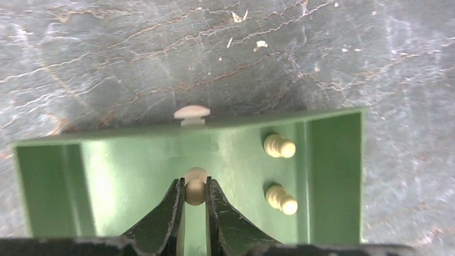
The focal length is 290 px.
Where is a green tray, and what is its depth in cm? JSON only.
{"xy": [95, 176], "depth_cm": 20.3}
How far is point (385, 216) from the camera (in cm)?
23.7
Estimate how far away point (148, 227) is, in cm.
8.6
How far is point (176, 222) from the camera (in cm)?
9.1
